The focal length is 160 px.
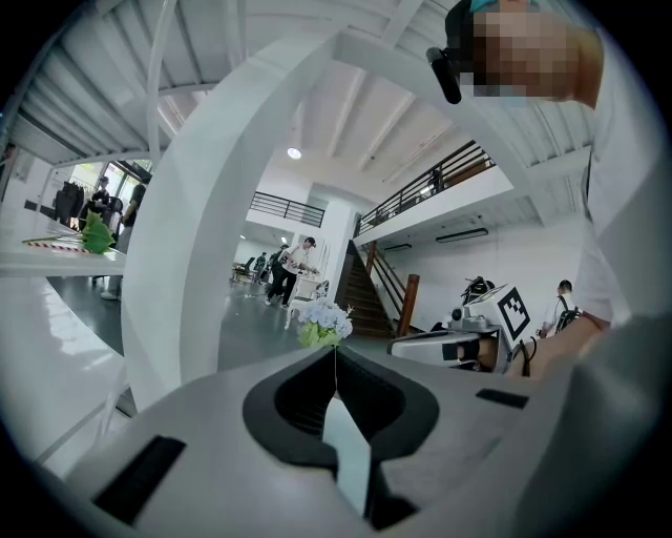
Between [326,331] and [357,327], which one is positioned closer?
[326,331]

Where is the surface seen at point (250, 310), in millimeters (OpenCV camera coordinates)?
(-1503, 736, 2542)

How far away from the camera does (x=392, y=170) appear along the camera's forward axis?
16.909 feet

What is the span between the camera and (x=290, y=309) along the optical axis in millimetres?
2180

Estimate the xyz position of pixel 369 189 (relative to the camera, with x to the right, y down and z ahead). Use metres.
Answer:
(1.271, -3.059, 5.712)

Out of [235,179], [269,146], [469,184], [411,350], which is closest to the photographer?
[411,350]

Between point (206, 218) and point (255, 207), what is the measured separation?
18.398 feet

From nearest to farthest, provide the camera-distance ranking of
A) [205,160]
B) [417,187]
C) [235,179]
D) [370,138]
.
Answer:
[205,160] → [235,179] → [417,187] → [370,138]

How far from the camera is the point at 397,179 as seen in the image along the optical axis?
525.9cm

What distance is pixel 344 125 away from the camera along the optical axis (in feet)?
12.341

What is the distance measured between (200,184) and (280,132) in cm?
44.4

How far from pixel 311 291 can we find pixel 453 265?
9.763ft

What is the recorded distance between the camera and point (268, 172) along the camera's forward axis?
4.899 meters

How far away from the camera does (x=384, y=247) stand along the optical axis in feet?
16.109

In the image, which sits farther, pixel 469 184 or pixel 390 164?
pixel 390 164

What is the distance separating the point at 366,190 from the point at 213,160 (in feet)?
20.565

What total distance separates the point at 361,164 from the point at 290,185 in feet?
8.864

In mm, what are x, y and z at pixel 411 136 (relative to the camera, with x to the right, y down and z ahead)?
(2147, -3809, 3525)

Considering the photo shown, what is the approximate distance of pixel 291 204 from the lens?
5.223 metres

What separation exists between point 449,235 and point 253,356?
159.06 inches

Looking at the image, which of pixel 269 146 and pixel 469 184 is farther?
pixel 469 184

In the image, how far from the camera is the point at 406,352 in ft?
0.516

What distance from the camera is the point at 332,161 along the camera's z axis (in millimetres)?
5286
